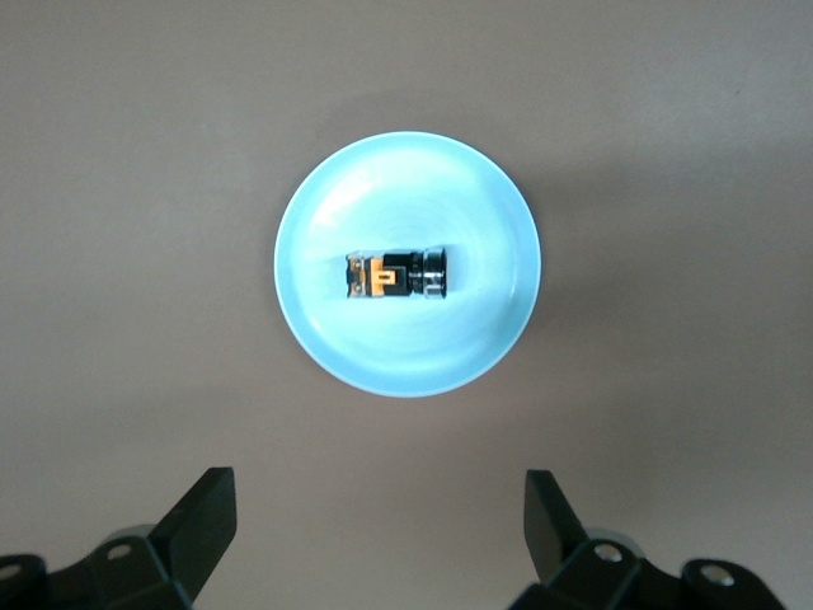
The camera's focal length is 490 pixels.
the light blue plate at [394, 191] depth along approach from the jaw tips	19.0 cm
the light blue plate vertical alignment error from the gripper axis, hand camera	12.9 cm up
